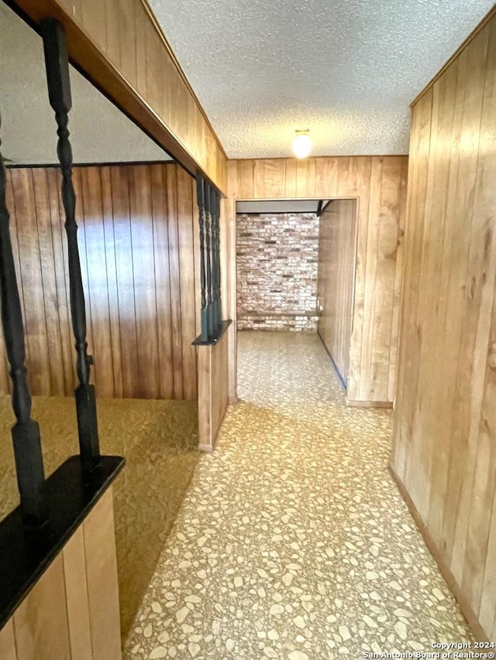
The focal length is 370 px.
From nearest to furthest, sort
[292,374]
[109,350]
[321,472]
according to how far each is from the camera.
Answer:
[321,472] → [109,350] → [292,374]

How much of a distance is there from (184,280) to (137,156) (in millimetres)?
1149

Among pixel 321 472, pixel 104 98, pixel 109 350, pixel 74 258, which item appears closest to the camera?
pixel 74 258

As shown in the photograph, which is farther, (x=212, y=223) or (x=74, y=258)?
(x=212, y=223)

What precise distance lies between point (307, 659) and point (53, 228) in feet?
12.5

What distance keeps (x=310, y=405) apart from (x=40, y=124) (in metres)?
3.16

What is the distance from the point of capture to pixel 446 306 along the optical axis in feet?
5.76

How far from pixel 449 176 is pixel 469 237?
1.28 ft

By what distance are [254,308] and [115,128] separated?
5.40 meters

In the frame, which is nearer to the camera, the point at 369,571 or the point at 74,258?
the point at 74,258

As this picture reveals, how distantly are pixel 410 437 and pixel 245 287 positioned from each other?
5861mm

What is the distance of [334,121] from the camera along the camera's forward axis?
2494mm

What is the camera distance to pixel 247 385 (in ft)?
14.0

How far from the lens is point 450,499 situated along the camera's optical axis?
166 cm

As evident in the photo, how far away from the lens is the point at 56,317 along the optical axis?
12.5 feet

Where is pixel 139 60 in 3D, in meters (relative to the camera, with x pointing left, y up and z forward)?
(0.38, 0.96, 1.33)

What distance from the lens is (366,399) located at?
12.0 feet

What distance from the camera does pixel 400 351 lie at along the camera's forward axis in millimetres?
2418

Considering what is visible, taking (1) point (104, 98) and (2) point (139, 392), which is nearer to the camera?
(1) point (104, 98)

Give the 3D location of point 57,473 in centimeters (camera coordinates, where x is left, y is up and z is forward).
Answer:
(54, -41, 106)

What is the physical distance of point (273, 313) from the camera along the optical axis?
303 inches

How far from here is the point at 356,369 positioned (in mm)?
3631

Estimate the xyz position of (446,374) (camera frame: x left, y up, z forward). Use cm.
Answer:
(-92, -21, 174)
